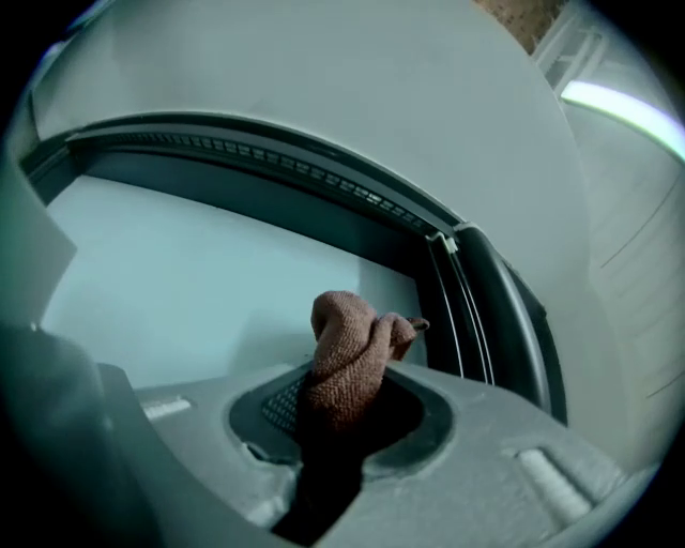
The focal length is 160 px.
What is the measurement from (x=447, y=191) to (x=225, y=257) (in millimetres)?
324

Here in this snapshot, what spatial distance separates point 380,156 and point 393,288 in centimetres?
18.9

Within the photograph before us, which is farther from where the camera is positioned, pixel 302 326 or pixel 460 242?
pixel 460 242

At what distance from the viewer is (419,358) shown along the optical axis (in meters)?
0.177

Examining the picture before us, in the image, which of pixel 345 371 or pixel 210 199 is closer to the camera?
pixel 345 371

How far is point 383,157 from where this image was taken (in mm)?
198

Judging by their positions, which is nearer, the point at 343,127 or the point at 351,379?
the point at 351,379

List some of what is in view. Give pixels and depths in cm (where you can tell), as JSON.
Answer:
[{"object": "cloth", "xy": [348, 348], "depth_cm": 8.0}, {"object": "glass", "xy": [183, 288]}]

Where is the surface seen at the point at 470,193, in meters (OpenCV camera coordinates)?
(0.214, -0.134, 0.216)

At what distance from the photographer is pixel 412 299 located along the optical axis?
228mm

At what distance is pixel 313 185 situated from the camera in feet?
0.509

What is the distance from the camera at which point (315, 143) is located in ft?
0.567

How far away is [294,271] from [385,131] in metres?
0.216

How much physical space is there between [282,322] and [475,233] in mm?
259

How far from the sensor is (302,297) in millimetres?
162

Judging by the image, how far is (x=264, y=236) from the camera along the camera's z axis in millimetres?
181

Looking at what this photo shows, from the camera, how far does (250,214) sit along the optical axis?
7.17 inches

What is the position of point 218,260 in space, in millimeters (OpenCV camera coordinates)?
(-127, -12, 142)
